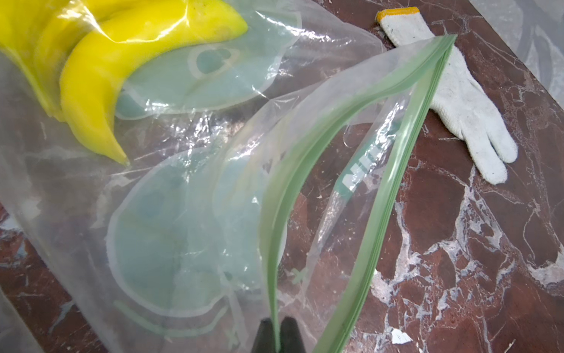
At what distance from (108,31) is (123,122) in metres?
0.050

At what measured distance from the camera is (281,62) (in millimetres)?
231

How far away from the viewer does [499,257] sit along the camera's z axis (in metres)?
0.228

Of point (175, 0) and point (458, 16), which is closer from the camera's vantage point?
point (175, 0)

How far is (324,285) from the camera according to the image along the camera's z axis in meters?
0.174

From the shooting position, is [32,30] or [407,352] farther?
[407,352]

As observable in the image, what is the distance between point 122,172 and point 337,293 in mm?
162

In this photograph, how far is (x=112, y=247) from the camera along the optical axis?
0.482 ft

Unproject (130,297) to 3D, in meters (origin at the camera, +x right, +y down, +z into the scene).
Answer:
(-0.086, 0.064, 0.140)

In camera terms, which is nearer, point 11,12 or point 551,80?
point 11,12

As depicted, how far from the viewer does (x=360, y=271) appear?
186 mm

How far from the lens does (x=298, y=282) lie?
169 millimetres

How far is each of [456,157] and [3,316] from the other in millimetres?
353

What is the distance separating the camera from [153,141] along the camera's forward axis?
0.567 ft

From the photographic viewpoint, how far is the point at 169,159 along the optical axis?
0.565 ft

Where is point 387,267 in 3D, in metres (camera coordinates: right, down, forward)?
(0.080, 0.065, 0.193)

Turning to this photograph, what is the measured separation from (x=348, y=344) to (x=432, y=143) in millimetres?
195

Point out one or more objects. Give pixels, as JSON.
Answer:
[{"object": "zip-top bag", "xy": [173, 181]}]
